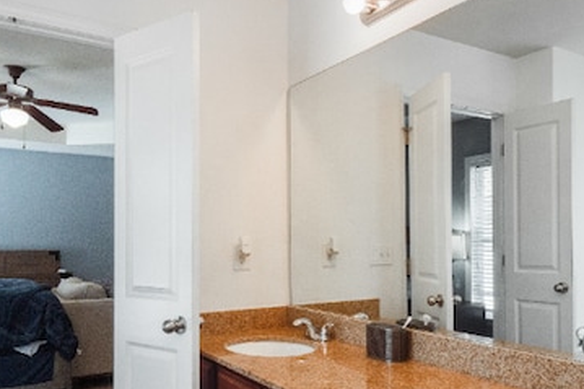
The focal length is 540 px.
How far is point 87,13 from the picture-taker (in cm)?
228

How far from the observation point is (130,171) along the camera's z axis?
2117mm

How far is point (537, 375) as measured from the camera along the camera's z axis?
4.83 feet

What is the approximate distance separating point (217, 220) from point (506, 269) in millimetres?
1345

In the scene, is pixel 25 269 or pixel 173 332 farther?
pixel 25 269

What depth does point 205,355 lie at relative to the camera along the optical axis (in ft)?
6.67

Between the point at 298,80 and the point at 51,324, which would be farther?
the point at 51,324

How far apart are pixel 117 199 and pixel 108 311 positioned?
7.57 ft

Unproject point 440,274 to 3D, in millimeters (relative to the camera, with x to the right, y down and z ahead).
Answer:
(532, 288, 1913)

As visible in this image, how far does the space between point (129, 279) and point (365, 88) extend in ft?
4.12

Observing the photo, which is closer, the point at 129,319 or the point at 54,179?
the point at 129,319

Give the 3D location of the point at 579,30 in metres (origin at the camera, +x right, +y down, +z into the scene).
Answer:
(0.78, -0.44, 1.49)

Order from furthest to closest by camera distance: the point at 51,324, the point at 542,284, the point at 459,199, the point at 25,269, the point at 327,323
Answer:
1. the point at 25,269
2. the point at 51,324
3. the point at 327,323
4. the point at 459,199
5. the point at 542,284

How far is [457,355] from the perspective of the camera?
1.73m

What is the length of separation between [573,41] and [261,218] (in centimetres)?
157

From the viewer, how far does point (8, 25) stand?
7.13 feet

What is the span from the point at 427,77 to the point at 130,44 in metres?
1.16

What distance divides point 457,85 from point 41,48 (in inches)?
135

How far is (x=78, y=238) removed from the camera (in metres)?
7.46

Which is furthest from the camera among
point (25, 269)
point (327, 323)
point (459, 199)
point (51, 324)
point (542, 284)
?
point (25, 269)

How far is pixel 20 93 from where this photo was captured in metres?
4.33

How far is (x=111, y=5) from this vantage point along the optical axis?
2.34 meters

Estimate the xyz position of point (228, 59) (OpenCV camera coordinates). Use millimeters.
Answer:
(-303, -640, 2622)
